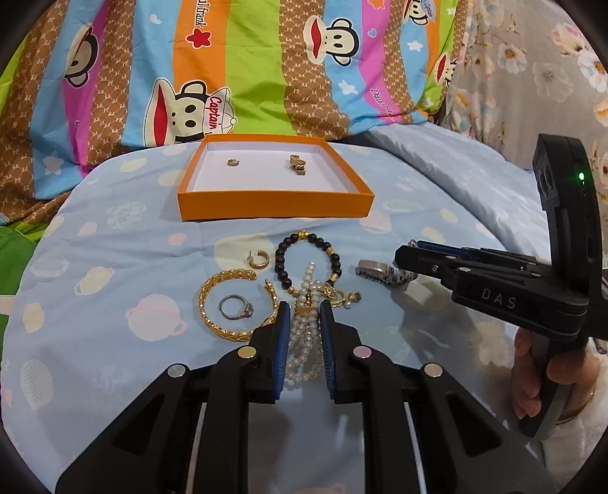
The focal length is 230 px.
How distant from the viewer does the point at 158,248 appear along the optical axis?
183 millimetres

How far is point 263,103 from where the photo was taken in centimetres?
48.6

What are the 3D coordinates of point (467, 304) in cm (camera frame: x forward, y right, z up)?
(9.6, 8.5, -3.0)

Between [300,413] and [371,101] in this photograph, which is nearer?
[300,413]

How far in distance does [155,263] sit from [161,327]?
0.063 meters

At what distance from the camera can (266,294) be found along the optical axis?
0.560 feet

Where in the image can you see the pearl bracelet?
[304,342]

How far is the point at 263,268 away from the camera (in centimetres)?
18.8

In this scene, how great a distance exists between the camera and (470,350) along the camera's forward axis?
0.148 metres

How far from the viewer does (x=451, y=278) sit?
0.114 meters

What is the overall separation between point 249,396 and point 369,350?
45mm

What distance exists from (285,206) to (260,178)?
93mm

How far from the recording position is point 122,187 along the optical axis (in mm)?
242

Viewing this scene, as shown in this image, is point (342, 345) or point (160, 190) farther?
point (160, 190)

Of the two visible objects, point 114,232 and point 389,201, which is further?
point 389,201

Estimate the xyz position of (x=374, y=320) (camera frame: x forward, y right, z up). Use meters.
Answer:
(0.165, 0.054, -0.056)

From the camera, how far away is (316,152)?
1.315 feet

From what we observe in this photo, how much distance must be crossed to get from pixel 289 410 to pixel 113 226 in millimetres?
243
